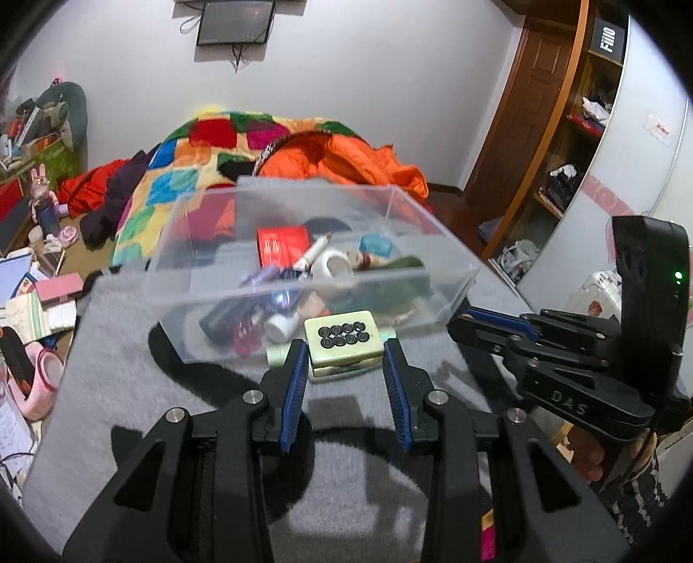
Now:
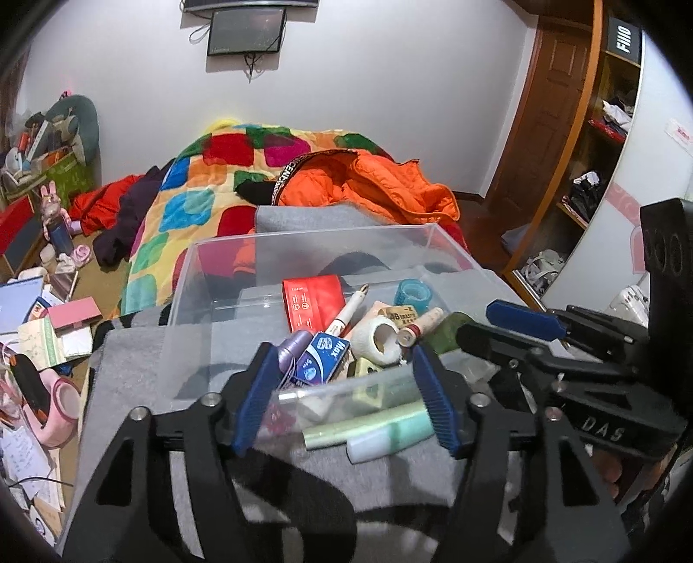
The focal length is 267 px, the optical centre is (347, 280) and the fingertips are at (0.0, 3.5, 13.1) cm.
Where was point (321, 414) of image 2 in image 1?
[285, 333]
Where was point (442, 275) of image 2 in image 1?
[405, 236]
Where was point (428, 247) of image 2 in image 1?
[390, 209]
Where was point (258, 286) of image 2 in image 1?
[236, 242]
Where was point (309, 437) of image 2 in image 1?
[271, 354]
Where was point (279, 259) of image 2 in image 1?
[256, 221]
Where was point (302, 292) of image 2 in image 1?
[273, 238]
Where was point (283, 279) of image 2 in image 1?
[257, 229]
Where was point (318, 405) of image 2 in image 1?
[284, 325]
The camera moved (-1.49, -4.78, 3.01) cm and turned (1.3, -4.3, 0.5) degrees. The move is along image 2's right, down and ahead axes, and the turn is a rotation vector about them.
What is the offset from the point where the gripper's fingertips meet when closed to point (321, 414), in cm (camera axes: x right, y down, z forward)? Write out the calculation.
Same point in image 1: (285, 333)
Lens distortion: too large to triangulate
Depth by eye ≈ 14.6 cm
Right of the camera ≈ -1.5 cm
Down from the camera ≈ 8.1 cm
From the fingertips = (right, down, depth) − fingertips = (-1.5, 8.1, 14.6) − (0.0, 3.5, 13.1) = (-1.5, 4.6, 1.5) cm
Would the fingertips close on that exact spot? no
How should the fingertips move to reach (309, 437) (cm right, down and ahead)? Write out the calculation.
Same point in image 1: (271, 354)
Lens distortion: too large to triangulate
Depth by eye ≈ 15.4 cm
Right of the camera ≈ -2.5 cm
Down from the camera ≈ 10.5 cm
From the fingertips = (right, down, depth) − fingertips = (-2.5, 10.5, 15.4) − (0.0, 3.5, 13.1) = (-2.5, 7.0, 2.3) cm
Would the fingertips close on that exact spot? no
